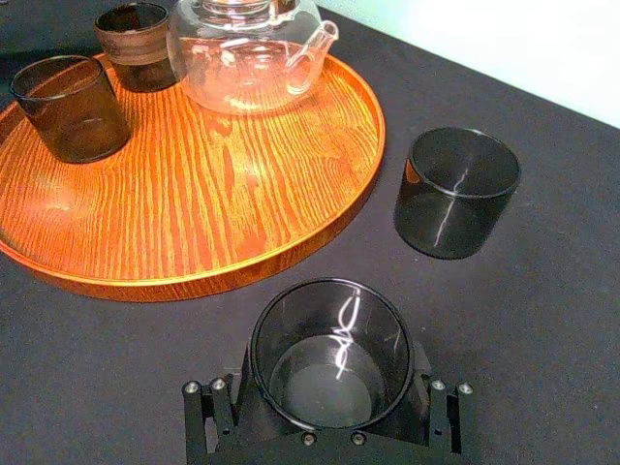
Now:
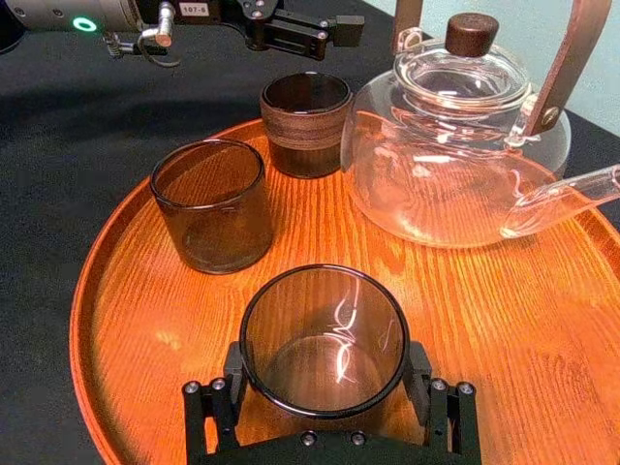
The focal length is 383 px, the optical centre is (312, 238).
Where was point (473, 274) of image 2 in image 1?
[279, 126]
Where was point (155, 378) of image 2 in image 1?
[54, 227]
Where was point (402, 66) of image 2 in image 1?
out of view
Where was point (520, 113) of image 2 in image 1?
[270, 0]
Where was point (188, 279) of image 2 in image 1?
[66, 169]
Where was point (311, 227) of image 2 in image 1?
[160, 121]
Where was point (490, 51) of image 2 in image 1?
out of view
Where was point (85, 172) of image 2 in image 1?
out of view
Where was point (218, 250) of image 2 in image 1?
[83, 138]
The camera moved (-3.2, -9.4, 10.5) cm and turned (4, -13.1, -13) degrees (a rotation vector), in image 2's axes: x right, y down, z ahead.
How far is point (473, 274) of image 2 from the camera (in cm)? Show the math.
Match in image 1: (279, 126)
Lens distortion: small
With the camera's turn undone = (279, 126) rotated by (-4, 13.1, 13) degrees = (389, 158)
Parallax in y = 158 − 274 = -116 px
Pixels from centre = 158 − 238 = -80 px
Depth = (focal length × move down − pixels from centre × move ahead) ÷ parallax = (383 × (-9.4) − (-80) × 10.5) ÷ (-116) = (-3600.2 − (-840)) ÷ (-116) = -2760.2 ÷ (-116) = 23.8 cm
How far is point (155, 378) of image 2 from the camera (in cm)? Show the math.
Match in image 1: (54, 227)
Lens distortion: small
With the camera's turn undone = (54, 227) rotated by (-4, 13.1, 13) degrees = (171, 211)
Parallax in y = 211 − 378 = -167 px
Pixels from centre = 211 − 238 = -27 px
Depth = (focal length × move down − pixels from centre × move ahead) ÷ parallax = (383 × (-9.4) − (-27) × 10.5) ÷ (-167) = (-3600.2 − (-283.5)) ÷ (-167) = -3316.7 ÷ (-167) = 19.9 cm
